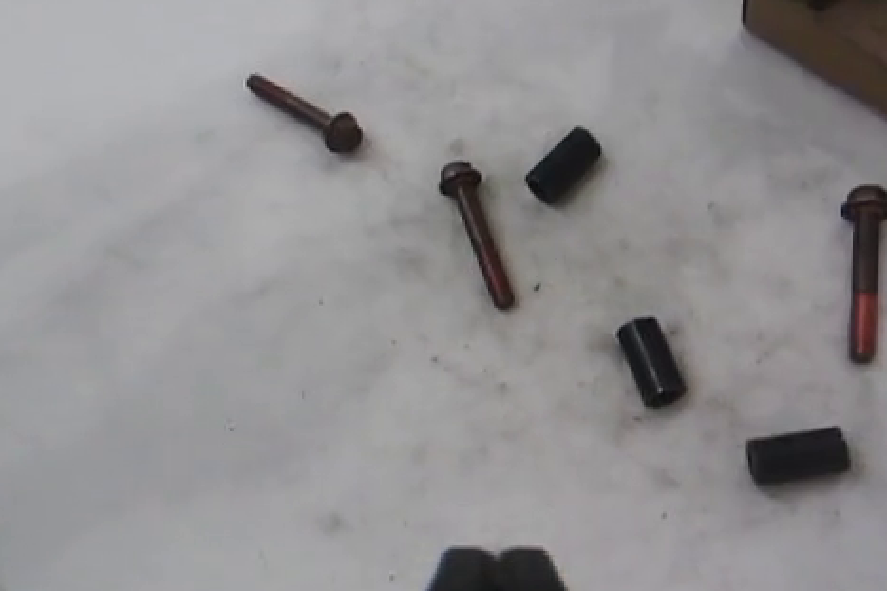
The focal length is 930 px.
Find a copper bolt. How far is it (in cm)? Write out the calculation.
Position in the image: (867, 208)
Edge pixels: (868, 185), (868, 363)
Apparent size = 363 - 185 = 178 px
Physical size ≈ 7.5 cm
Depth = focal length * physical size / apparent size = 930 * 7.5 / 178 = 39.2 cm
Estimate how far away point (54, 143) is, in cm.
49.6
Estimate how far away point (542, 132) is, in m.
0.442
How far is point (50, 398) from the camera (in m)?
0.436
